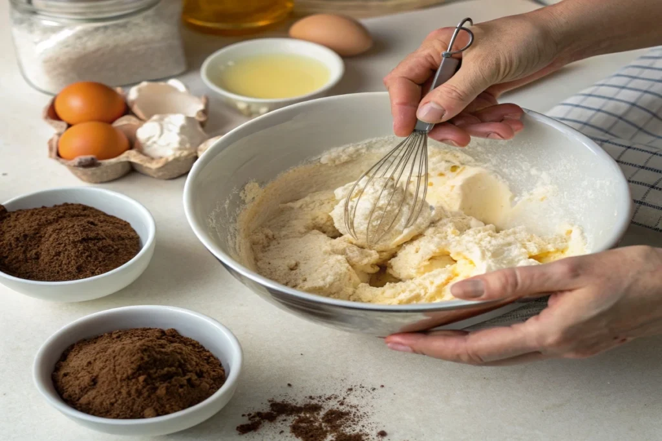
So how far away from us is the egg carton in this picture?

731 millimeters

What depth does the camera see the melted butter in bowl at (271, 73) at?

841 millimeters

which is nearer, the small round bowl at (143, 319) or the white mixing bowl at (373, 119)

the small round bowl

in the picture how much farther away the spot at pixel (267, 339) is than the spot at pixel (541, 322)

89 millimeters

